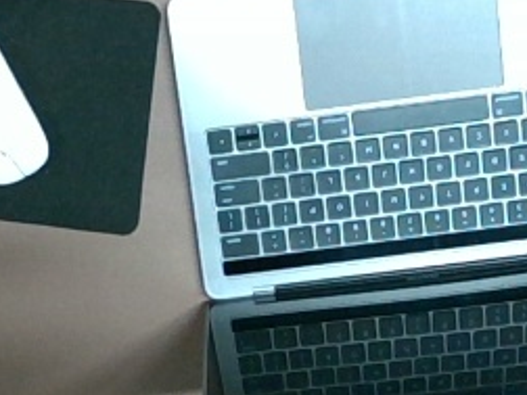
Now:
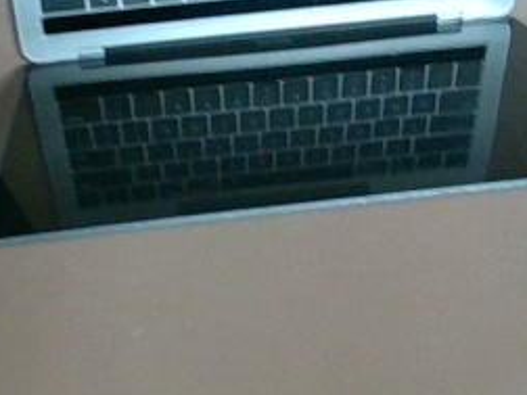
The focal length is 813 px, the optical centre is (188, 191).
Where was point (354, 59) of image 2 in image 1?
[496, 291]
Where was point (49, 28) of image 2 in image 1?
[228, 270]
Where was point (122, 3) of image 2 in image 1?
[290, 247]
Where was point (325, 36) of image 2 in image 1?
[468, 271]
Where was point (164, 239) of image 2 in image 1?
out of view
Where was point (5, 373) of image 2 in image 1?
out of view
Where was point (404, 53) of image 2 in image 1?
out of view
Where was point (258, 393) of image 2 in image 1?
out of view
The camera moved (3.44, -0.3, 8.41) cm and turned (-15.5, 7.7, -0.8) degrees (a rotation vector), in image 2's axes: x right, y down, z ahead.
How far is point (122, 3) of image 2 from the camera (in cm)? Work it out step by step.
Same point in image 1: (290, 247)
Lens distortion: small
With the camera's turn undone = (290, 247) rotated by (15.5, -7.7, 0.8) degrees = (181, 25)
Shift in x = 181 - 122 = 59 px
Pixels from centre = 181 - 188 = -7 px
Depth = (focal length * move right - pixels from centre * move ahead) / shift = (813 * 3.44 - (-7) * 8.41) / 59 = (2796.72 - (-58.87)) / 59 = 2855.59 / 59 = 48.4 cm
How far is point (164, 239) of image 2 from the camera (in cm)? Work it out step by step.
Same point in image 1: out of view, so can't triangulate
Estimated depth ≈ 54.8 cm
